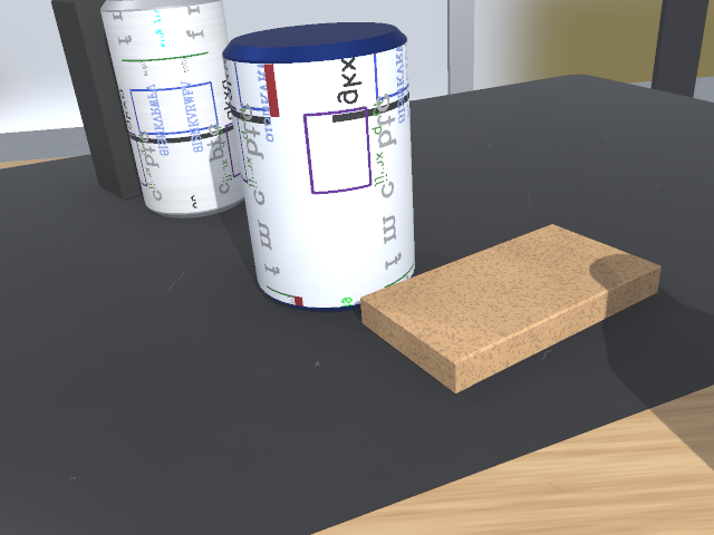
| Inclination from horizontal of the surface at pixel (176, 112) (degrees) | 90 |
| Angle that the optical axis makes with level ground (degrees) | 27 |
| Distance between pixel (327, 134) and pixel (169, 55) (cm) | 15.1 |
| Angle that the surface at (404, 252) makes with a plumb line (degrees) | 0 |
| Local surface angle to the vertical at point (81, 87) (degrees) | 0 |
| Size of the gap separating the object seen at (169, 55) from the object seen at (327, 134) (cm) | 7.8 |
